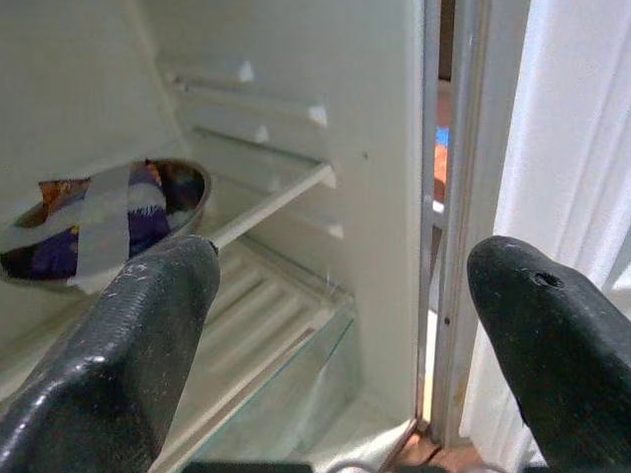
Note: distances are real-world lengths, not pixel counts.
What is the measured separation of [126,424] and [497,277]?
0.076 meters

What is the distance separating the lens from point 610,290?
273mm

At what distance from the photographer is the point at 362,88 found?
0.305 meters

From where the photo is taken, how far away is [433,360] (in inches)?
18.45

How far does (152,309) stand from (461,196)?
0.283 meters

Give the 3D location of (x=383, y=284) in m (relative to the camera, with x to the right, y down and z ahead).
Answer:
(0.074, 0.052, 0.436)

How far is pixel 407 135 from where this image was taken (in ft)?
0.999

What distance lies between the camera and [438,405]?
51.9 centimetres

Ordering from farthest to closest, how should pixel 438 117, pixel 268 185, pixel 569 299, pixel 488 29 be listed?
pixel 268 185 > pixel 438 117 > pixel 488 29 > pixel 569 299

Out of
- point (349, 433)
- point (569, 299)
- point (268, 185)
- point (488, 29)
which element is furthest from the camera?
point (349, 433)

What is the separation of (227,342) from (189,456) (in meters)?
0.110

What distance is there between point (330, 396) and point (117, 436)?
54.0 centimetres

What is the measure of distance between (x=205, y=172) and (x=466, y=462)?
53.9 cm

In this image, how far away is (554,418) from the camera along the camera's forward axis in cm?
7.0

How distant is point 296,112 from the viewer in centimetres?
36.6

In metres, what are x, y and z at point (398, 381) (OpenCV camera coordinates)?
(0.111, 0.193, 0.538)

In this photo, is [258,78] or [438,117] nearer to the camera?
[438,117]

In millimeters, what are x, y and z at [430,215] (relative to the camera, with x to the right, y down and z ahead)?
(98, -18, 345)

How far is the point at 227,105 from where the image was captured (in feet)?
1.393

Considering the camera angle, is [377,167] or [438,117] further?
[377,167]

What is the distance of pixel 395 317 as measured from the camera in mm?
456

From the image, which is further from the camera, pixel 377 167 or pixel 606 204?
pixel 377 167

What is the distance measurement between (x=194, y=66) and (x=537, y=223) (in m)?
0.360
